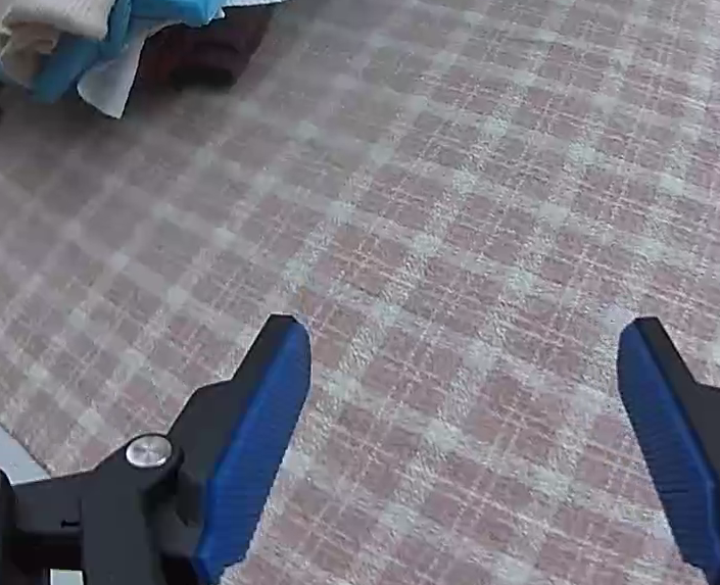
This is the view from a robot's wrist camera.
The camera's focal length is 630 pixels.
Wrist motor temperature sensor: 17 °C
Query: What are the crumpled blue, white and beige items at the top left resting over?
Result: A plaid-patterned surface
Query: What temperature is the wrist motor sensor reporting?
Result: 17 °C
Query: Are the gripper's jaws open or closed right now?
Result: The gripper's jaws are open.
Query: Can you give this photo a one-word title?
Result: Plaid
Query: distance camera the point at (x=512, y=147)
I need it in centimeters. Leave out the unit.
Result: 31.2
